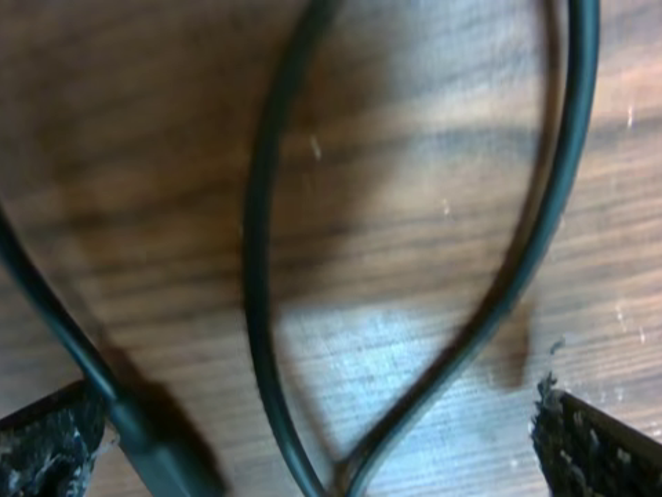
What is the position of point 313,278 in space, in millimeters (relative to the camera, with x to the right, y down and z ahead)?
(-3, 6, 87)

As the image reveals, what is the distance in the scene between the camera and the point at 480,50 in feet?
0.237

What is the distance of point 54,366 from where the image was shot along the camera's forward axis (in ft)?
0.298

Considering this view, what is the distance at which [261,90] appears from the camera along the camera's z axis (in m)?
0.072

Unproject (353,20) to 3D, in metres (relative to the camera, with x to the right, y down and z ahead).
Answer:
(0.003, -0.035, 0.069)

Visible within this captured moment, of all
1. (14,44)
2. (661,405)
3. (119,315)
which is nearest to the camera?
(14,44)

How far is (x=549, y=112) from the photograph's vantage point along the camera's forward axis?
7.7 centimetres

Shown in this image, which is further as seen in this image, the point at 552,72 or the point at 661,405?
the point at 661,405

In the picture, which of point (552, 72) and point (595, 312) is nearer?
point (552, 72)

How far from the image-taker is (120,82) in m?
0.070

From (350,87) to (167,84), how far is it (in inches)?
1.15

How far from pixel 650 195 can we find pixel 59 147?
0.350ft

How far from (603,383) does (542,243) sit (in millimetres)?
43

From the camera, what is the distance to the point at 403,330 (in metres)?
0.094

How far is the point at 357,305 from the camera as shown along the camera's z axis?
0.297 ft

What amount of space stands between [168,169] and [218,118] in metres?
0.012

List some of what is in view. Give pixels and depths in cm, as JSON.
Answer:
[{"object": "plug", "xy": [151, 442], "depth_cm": 9.7}]

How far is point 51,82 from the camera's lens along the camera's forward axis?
6.9cm
